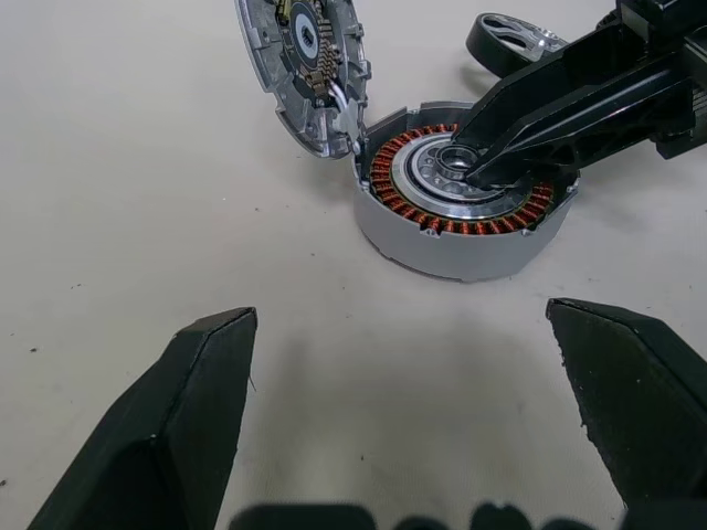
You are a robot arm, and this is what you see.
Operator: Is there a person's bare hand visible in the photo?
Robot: No, there isn't.
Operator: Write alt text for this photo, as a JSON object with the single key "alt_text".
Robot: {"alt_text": "An opened round grey motor with a ring of copper windings on a pale surface, with black mechanical parts reaching in from the right and dark gripper fingers in the foreground."}
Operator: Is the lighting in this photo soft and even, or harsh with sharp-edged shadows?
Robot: The lighting is soft and fairly even, with only faint, blurry shadows.
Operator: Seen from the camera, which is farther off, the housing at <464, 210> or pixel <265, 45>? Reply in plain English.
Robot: The more distant is the housing at <464, 210>.
